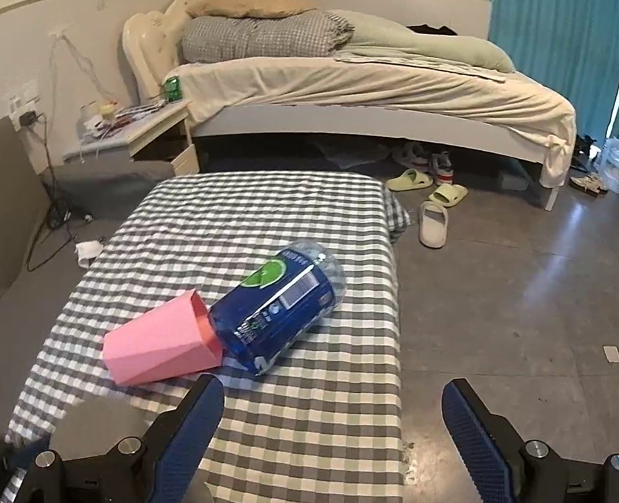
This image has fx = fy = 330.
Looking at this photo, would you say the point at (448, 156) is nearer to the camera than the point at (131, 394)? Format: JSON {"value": false}
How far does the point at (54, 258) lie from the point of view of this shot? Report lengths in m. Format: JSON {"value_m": 0.75}
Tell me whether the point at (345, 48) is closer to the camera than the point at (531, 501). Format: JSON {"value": false}
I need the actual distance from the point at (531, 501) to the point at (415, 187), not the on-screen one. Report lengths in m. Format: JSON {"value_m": 1.57}
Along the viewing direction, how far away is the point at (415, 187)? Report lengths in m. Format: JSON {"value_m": 1.50}
